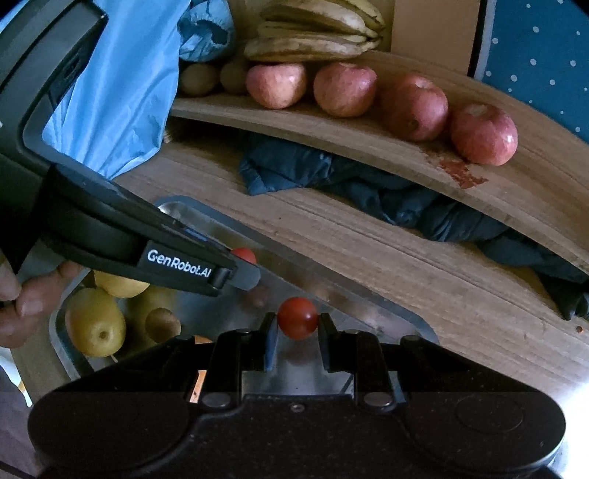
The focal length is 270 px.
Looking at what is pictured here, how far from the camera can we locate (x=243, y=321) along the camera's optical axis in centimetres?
20.4

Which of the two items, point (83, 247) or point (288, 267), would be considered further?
point (288, 267)

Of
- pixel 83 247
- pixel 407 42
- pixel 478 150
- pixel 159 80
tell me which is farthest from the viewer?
pixel 159 80

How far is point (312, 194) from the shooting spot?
287mm

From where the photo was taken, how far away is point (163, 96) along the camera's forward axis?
0.957 feet

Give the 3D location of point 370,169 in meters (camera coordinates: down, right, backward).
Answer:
(-0.078, 0.065, -0.238)

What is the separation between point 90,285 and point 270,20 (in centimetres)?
34.2

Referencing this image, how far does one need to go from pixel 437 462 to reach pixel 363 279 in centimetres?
19.3

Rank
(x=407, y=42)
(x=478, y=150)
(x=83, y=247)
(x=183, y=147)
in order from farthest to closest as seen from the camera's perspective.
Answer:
(x=183, y=147) > (x=407, y=42) > (x=478, y=150) > (x=83, y=247)

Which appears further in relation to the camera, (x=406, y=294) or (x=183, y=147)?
(x=183, y=147)

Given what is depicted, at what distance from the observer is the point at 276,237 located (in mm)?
254

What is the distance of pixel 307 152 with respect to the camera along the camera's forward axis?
25.6 centimetres

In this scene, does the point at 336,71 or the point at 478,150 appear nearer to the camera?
the point at 478,150

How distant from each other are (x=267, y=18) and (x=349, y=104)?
0.516ft

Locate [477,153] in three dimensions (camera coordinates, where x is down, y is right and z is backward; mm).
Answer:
(-89, 157, -193)

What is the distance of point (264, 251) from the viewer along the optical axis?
0.228m

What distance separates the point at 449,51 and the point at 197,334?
1.163 ft

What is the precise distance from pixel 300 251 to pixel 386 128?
0.488 ft

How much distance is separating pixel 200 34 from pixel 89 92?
16.4 centimetres

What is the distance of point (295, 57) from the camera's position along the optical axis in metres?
0.213

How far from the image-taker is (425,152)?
222 mm

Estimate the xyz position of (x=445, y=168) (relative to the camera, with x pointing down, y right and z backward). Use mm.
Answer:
(-76, 129, -209)

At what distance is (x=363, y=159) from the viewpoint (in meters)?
0.228
